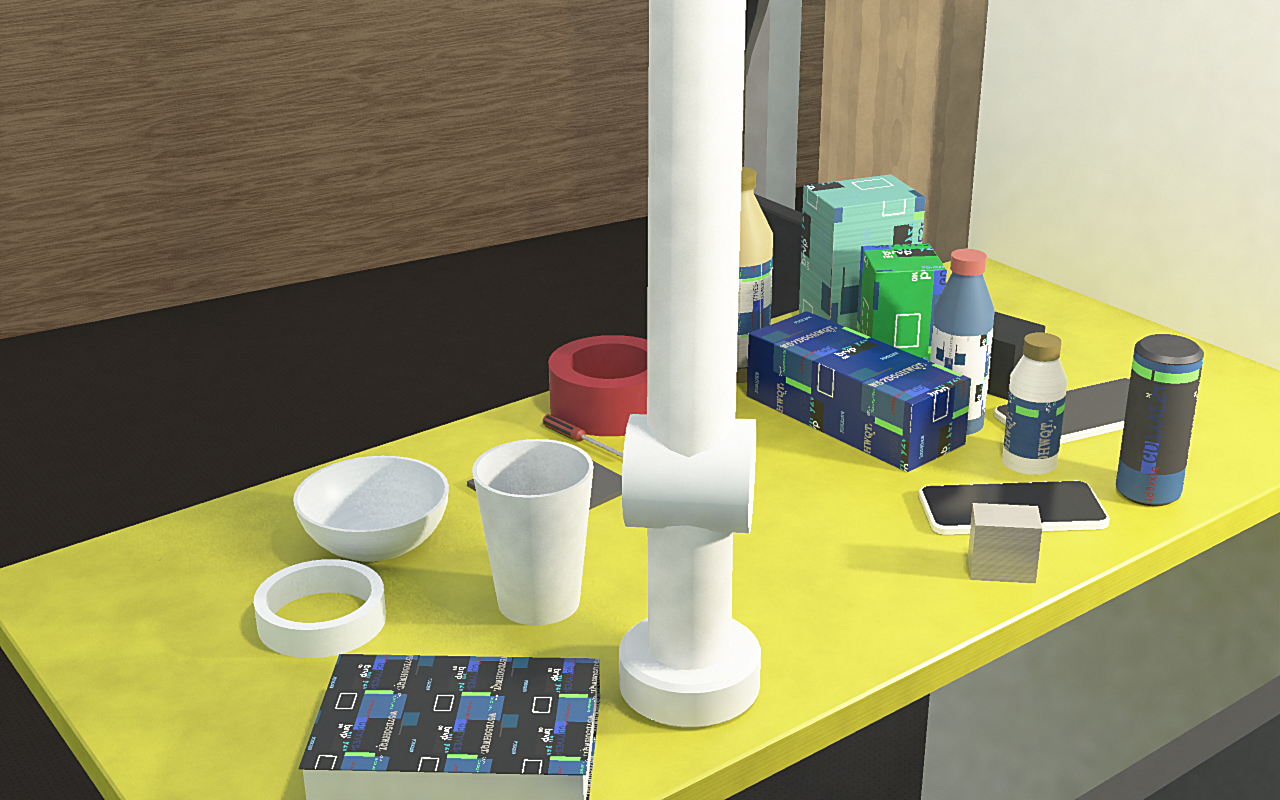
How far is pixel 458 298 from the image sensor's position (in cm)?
418.3

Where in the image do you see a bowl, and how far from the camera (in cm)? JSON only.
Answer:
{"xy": [372, 506], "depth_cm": 132.6}

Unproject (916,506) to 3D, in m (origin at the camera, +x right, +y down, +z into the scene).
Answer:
(0.226, 0.087, 1.339)

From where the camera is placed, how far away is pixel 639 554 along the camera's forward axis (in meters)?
1.28

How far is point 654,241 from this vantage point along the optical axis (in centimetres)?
97.8

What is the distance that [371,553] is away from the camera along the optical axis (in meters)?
1.24

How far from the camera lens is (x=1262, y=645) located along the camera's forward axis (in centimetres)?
166.9

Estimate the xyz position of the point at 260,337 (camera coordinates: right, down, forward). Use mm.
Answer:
(-922, -152, 3977)

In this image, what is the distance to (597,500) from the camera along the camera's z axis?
1343 millimetres

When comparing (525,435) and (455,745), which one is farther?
(525,435)

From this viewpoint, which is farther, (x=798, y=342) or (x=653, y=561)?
(x=798, y=342)

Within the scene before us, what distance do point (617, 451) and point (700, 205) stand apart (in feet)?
1.59

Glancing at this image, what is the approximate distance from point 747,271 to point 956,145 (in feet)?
4.49

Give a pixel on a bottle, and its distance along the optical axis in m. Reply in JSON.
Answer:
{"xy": [1035, 407], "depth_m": 1.357}

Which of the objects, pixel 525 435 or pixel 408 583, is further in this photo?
pixel 525 435

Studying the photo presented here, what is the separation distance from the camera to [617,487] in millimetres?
1362

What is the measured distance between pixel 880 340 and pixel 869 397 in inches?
4.64

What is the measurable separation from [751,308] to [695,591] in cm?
51.2

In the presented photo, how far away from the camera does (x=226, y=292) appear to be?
420.8 centimetres
